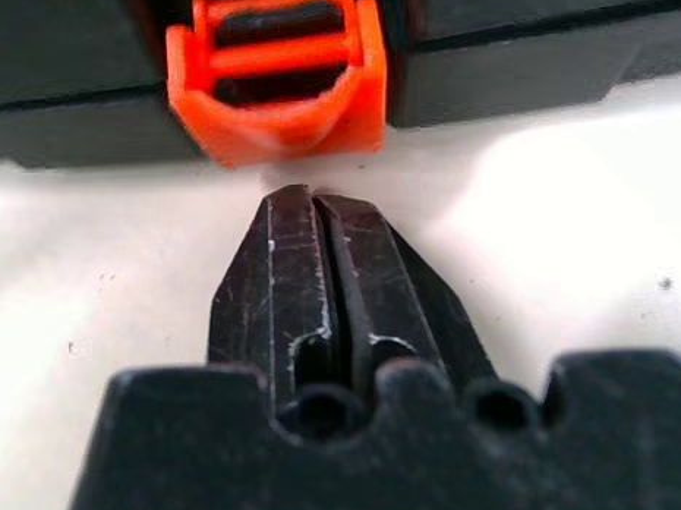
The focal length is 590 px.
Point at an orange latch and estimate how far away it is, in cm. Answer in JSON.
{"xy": [287, 115], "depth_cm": 7.5}
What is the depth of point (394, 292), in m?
0.069
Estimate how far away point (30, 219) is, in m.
0.120
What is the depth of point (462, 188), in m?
0.105
